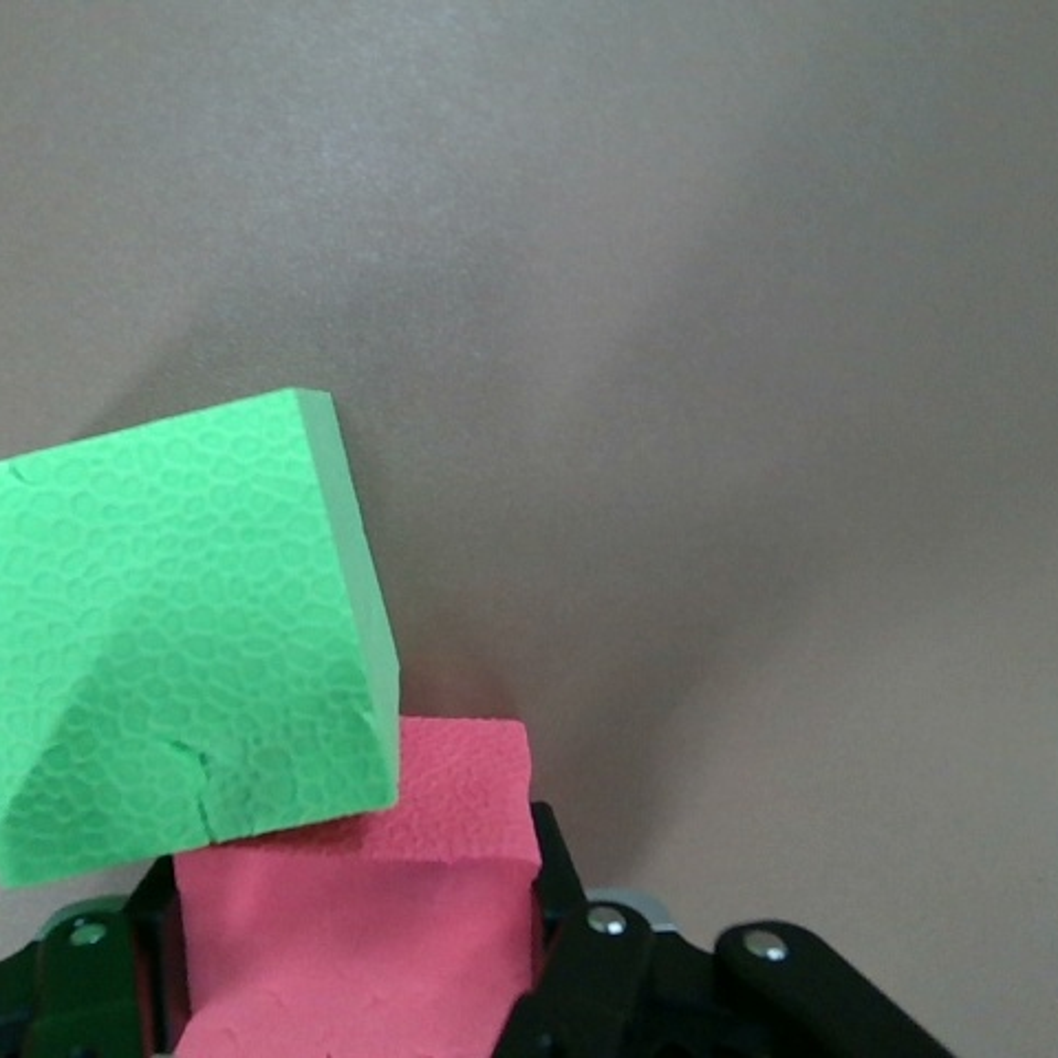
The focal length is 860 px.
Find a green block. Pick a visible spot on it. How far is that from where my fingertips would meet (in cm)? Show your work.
Where the fingertips would meet: pixel (369, 842), depth: about 16.4 cm
Green block: pixel (144, 611), depth: about 11.4 cm
Forward = object depth - fingertip depth = 11.4 - 16.4 = -5.0 cm
Right of the fingertips: about -2.7 cm
Down from the fingertips: about -4.9 cm
Straight-line distance = sqrt(forward^2 + right^2 + down^2) = sqrt((-5.0)^2 + (-2.7)^2 + (-4.9)^2) = 7.5 cm
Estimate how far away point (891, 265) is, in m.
0.168
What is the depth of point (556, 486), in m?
0.173
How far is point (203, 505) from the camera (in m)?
0.112
